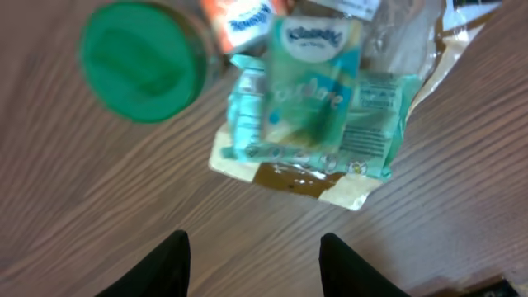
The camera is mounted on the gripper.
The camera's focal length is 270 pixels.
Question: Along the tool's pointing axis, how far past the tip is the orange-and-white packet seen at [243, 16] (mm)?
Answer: 126

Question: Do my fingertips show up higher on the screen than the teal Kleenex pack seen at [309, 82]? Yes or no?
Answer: No

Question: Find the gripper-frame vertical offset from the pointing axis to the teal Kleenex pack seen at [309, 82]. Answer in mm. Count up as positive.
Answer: 42

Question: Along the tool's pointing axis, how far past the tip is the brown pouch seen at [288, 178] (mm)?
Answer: 145

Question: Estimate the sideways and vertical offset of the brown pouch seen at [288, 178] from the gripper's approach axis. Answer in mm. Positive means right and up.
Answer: (24, -60)

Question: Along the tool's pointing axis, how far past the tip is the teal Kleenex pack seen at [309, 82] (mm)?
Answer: 80

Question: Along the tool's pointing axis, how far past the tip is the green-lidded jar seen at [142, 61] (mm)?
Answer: 79

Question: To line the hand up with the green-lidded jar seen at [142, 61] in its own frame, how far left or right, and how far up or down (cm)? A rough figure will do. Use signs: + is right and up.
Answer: (-7, 5)

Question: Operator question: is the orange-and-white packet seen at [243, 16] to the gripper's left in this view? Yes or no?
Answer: Yes

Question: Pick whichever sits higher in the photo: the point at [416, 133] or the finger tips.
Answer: The point at [416, 133]

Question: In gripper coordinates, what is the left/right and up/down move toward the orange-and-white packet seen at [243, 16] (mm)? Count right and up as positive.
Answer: (-13, 76)

